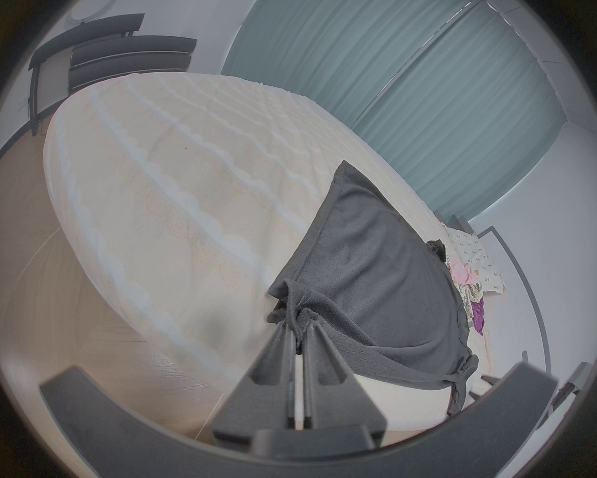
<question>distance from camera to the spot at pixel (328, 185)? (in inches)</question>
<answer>roughly 10.5 inches</answer>
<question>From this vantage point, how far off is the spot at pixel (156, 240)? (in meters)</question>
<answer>roughly 0.093 meters</answer>
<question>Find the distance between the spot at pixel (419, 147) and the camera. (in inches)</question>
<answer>roughly 45.6 inches</answer>
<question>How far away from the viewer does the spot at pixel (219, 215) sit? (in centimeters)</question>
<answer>roughly 13.1 centimeters</answer>
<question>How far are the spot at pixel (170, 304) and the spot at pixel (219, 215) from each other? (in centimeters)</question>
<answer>roughly 8.0 centimeters</answer>
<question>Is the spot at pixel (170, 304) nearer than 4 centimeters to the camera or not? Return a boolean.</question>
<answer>false</answer>
